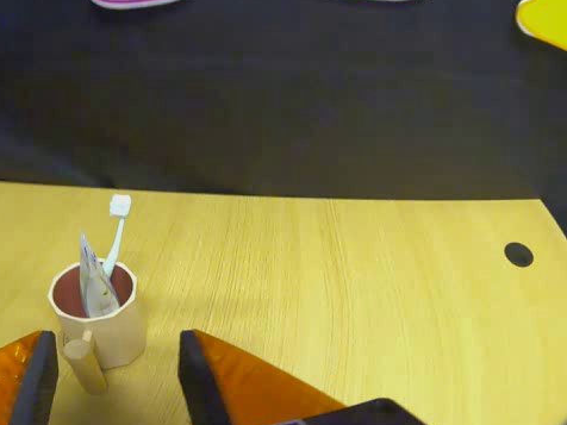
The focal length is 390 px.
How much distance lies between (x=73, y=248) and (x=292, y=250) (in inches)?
10.61

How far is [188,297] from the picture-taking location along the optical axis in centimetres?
39.1

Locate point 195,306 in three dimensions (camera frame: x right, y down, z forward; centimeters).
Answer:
(-8.4, 11.1, 38.3)

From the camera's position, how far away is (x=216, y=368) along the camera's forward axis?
12.0 centimetres

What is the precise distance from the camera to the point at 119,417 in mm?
277

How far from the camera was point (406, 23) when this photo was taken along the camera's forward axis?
37.3 cm

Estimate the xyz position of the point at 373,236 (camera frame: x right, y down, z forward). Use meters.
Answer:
(0.118, 0.035, 0.486)

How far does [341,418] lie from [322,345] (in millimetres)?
288

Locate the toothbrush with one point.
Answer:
[116,227]

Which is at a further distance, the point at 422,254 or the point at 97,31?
the point at 422,254

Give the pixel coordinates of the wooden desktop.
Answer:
[361,299]

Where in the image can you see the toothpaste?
[93, 276]

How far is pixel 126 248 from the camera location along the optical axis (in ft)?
1.433

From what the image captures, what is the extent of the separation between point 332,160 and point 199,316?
27.4 cm

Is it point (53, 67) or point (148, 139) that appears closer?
point (53, 67)

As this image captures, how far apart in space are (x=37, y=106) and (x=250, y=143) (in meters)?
0.283

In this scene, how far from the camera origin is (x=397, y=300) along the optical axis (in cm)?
40.6

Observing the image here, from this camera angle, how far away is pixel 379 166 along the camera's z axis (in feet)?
1.694

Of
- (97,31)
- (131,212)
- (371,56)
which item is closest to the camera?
(97,31)

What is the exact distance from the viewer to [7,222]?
1.446 feet
